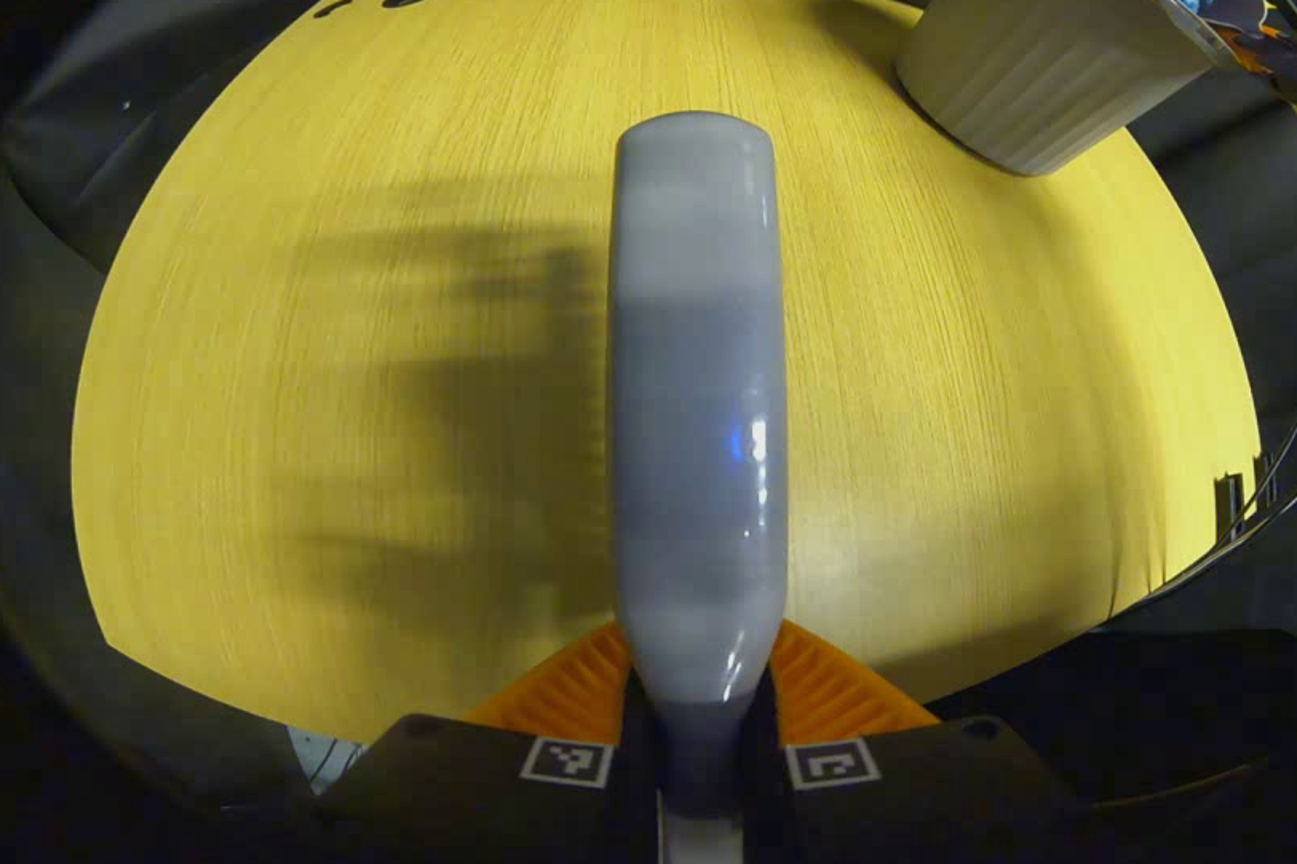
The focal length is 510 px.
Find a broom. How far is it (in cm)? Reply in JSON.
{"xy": [698, 390], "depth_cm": 9.3}
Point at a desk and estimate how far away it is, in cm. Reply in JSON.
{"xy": [323, 278], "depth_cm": 15.4}
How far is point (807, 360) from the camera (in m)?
0.193
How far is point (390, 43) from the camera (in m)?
0.189
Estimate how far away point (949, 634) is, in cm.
18.0
